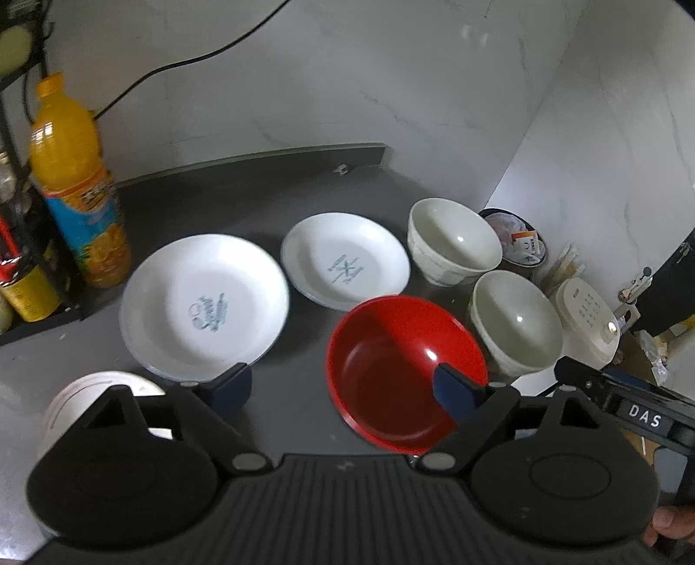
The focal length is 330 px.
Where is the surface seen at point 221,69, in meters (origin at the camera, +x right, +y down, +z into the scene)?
(-0.181, -0.326, 0.372)

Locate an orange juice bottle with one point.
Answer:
[73,182]

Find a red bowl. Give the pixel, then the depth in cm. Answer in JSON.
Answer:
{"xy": [391, 360], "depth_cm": 36.7}

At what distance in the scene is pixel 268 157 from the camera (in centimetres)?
52.8

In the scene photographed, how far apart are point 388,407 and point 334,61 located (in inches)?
20.71

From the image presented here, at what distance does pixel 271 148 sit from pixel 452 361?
46.0 cm

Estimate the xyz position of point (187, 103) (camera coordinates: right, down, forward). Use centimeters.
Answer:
(-23.8, -28.2, 38.9)

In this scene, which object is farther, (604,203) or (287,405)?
(604,203)

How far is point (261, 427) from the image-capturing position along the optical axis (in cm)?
31.2

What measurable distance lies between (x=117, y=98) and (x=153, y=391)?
0.37 metres

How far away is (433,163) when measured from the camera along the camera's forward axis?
77.1cm

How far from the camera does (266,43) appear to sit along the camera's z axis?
368 mm

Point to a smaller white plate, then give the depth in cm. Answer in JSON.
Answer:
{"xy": [345, 261], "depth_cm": 46.7}

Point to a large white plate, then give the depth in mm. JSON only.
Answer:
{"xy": [203, 304], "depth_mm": 379}

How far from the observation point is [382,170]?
2.165 feet

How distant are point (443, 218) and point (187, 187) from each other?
439 millimetres

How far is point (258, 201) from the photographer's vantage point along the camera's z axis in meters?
0.52

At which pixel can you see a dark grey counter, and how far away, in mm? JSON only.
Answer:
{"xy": [260, 207], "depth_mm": 513}

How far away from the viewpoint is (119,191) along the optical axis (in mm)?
418

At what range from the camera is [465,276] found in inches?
16.57

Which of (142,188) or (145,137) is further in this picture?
(142,188)

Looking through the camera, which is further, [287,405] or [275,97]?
[275,97]
